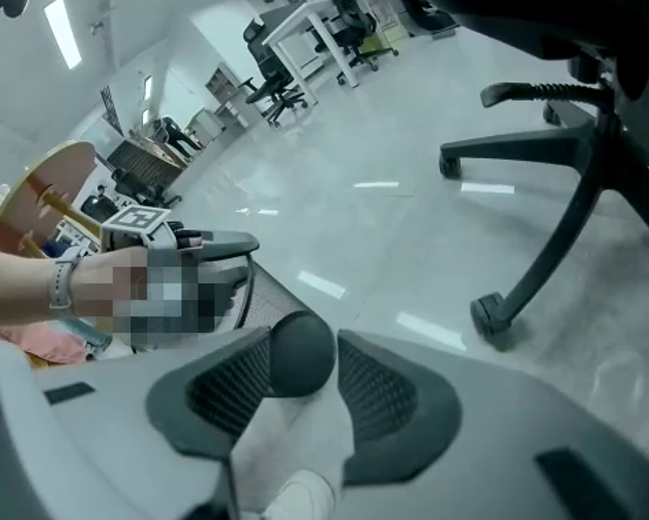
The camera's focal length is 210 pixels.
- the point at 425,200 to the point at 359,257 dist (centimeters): 21.2
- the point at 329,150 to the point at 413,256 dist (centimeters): 68.9
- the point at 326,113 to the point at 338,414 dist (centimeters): 155.3
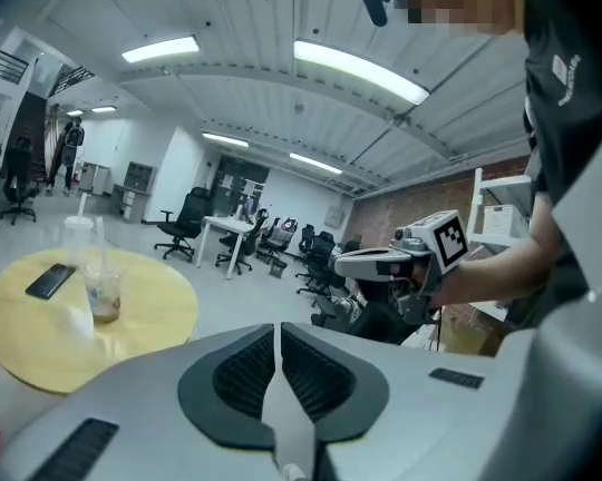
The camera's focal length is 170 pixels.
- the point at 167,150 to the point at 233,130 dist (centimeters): 151.5
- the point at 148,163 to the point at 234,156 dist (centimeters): 223.2
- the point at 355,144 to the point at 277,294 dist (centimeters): 288.1
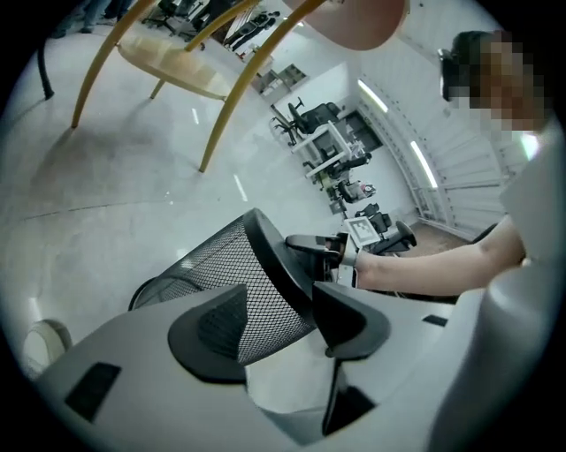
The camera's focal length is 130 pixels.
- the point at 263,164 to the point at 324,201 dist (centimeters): 161.9
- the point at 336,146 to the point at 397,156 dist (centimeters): 317.7
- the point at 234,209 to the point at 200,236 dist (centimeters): 19.4
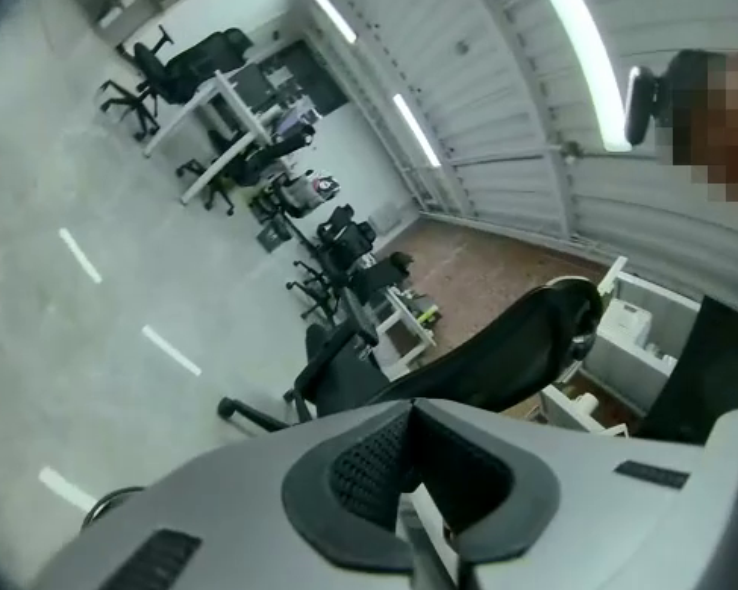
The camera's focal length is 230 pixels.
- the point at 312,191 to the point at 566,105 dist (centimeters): 293.6
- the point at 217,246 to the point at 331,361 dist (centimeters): 135.2
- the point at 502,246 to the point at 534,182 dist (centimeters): 89.1
